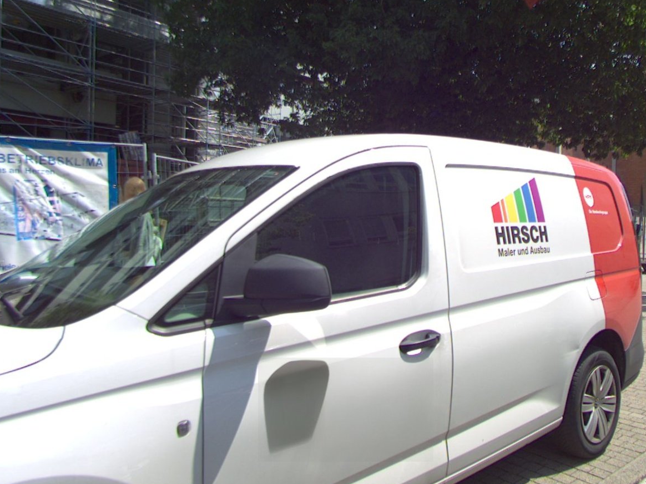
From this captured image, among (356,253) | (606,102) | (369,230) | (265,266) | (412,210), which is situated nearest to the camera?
(369,230)

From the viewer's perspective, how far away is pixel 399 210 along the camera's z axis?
251cm

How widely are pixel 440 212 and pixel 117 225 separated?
170 centimetres

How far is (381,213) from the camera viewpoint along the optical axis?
2.59m

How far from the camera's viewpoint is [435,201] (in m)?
2.44

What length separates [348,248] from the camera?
3.01 m

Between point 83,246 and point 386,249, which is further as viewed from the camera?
point 83,246

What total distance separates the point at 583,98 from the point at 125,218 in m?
14.1

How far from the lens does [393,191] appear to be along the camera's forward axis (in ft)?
8.05

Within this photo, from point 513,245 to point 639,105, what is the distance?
17.0 meters

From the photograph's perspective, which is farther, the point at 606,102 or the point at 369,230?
the point at 606,102

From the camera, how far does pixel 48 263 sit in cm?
277

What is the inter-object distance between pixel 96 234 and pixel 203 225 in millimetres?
1272

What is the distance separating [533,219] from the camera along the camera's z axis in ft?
9.34

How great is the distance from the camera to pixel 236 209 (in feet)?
6.14

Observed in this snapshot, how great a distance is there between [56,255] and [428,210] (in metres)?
1.85

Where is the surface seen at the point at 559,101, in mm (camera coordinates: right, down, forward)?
(6872, -3925, 15238)

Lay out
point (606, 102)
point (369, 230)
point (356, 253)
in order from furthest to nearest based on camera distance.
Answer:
point (606, 102) → point (356, 253) → point (369, 230)

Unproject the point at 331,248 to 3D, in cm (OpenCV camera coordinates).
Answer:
(5, 3, 299)

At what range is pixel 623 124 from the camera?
1511 centimetres

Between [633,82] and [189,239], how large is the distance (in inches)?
669

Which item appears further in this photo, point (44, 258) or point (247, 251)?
point (247, 251)

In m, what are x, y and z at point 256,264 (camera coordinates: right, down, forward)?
(-0.41, 0.13, 3.53)
